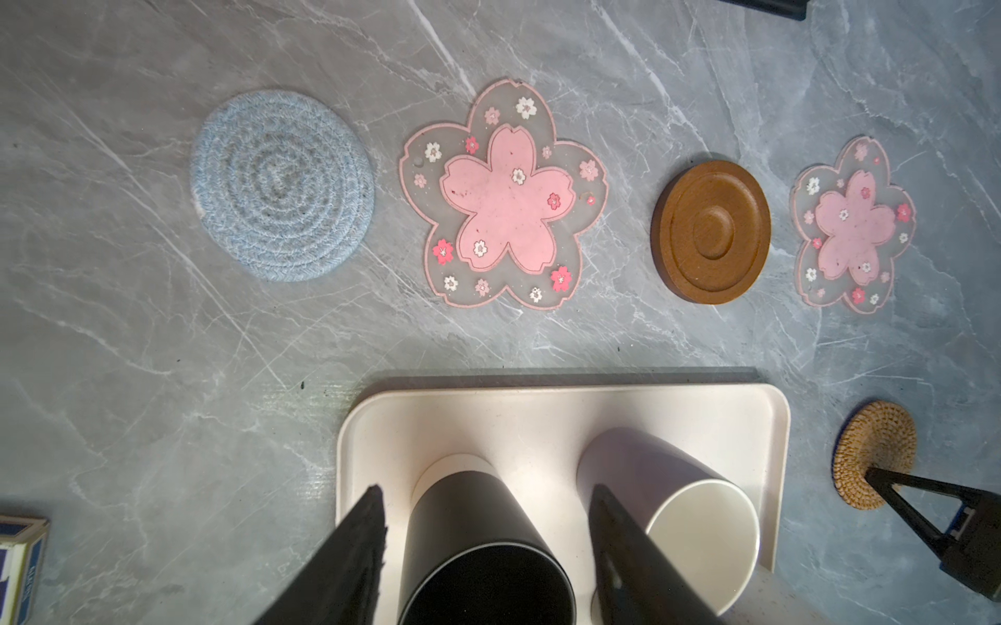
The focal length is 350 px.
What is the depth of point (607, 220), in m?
0.277
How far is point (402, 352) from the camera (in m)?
0.248
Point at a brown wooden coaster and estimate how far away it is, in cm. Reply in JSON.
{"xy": [712, 232], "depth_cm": 29.4}
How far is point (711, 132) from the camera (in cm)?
29.2
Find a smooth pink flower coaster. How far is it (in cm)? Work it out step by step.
Pixel: (503, 197)
Edges: (428, 221), (605, 173)
Size in the image = sqrt((605 - 428)**2 + (221 - 173)**2) = 183 px
Real size ~ 14.1 cm
Depth = focal length * real size / size in the image = 350 * 14.1 / 183 = 27.0 cm
